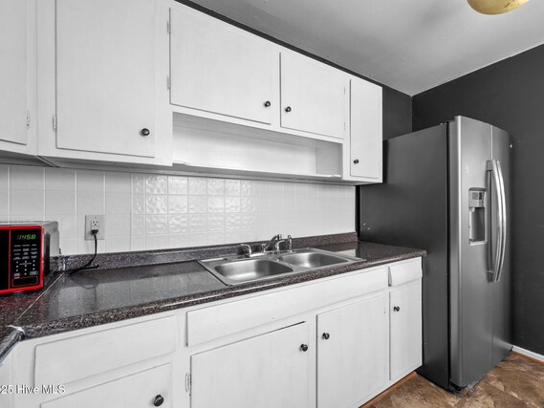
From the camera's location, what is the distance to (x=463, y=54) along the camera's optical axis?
2027 millimetres

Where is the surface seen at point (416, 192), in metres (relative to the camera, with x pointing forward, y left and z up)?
(1.81, -1.06, 0.08)

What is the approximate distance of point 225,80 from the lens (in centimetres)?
136

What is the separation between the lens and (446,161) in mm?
1623

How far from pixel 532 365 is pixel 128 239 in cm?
297

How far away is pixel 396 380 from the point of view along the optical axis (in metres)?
1.62

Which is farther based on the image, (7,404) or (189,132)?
(189,132)

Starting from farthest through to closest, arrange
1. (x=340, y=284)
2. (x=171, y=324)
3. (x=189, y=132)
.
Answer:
1. (x=189, y=132)
2. (x=340, y=284)
3. (x=171, y=324)

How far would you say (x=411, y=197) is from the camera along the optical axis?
1.85 m

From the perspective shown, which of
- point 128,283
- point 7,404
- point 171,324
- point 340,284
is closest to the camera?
point 7,404

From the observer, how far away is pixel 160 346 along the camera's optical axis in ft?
2.93

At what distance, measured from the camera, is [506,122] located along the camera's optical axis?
2.08 metres

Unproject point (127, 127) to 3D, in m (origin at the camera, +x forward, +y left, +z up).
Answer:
(1.15, 0.63, 0.34)

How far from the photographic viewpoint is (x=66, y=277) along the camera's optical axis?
1.19m

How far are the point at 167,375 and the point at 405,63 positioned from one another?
269 centimetres

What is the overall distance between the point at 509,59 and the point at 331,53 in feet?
4.94

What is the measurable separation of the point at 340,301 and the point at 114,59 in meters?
1.57

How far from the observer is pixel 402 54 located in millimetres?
2043

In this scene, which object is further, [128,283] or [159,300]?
[128,283]

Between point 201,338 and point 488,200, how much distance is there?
1987mm

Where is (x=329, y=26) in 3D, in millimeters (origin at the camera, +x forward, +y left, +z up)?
(1742, -400, 1226)

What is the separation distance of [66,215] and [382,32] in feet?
7.43

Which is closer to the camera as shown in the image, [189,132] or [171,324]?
[171,324]
